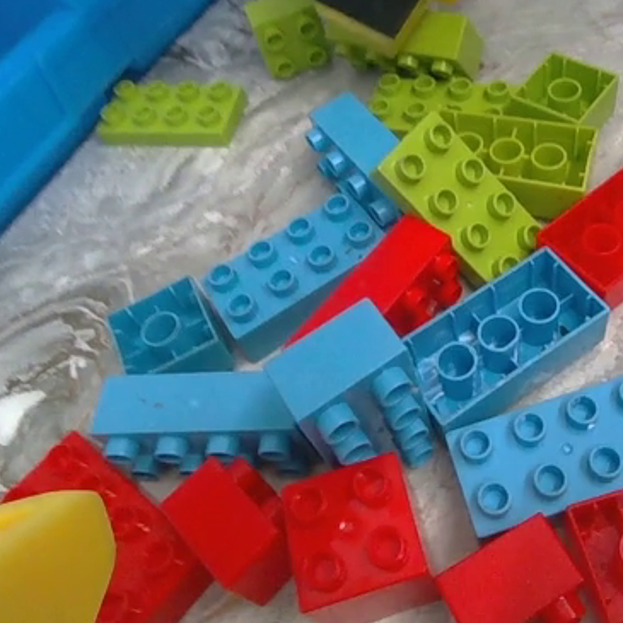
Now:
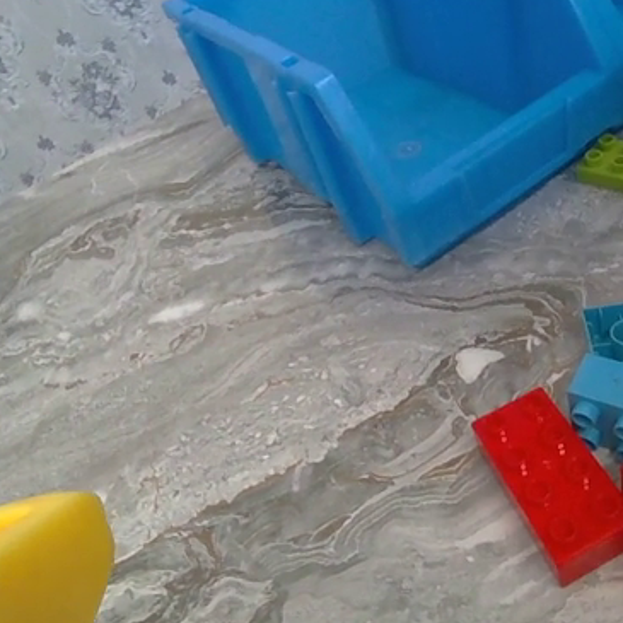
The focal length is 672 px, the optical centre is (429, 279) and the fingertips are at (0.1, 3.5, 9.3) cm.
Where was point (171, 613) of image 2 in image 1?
out of view
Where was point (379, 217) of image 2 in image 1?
out of view
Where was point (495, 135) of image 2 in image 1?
out of view
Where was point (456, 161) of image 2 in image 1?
out of view
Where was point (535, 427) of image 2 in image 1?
[71, 485]
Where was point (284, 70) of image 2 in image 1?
out of view
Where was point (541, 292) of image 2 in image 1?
[80, 298]
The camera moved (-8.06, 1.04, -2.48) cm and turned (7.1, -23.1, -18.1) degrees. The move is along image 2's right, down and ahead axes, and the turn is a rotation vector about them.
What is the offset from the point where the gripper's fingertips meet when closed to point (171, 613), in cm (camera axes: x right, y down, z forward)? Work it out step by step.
Match in image 1: out of view, so can't triangulate
Depth ≈ 24.9 cm
Right of the camera ≈ -9.7 cm
Down from the camera ≈ 12.5 cm
Offset = (right, down, depth) − fingertips = (-9.7, 12.5, 24.9) − (0.1, 3.5, 9.3) = (-9.8, 9.0, 15.6) cm
Between the fingers? no
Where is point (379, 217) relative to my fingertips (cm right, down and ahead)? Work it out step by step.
Match in image 1: out of view, so can't triangulate
Depth ≈ 31.7 cm
Right of the camera = (x − centre x) × depth ÷ focal length = (379 − 429) × 31.7 ÷ 672 = -2.4 cm
Down from the camera = (y − centre y) × depth ÷ focal length = (217 − 279) × 31.7 ÷ 672 = -2.9 cm
Offset = (right, down, depth) − fingertips = (-2.4, -2.9, 31.7) − (0.1, 3.5, 9.3) = (-2.5, -6.4, 22.4) cm
Between the fingers? no
